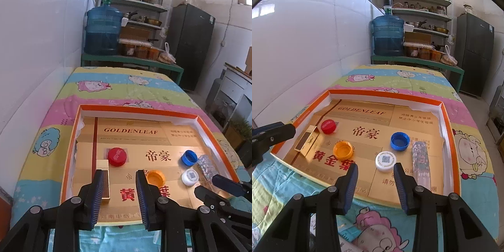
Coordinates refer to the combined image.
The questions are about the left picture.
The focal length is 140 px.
how wide would u say the red cap near x=116, y=156 is
I need it in cm. Number only. 3.2
Find the depth of the green bench near x=132, y=61. I need it in cm. Number only. 90.0
Which is the closer of the two, the white cap near x=190, y=177 or the blue cap near x=189, y=157? white cap
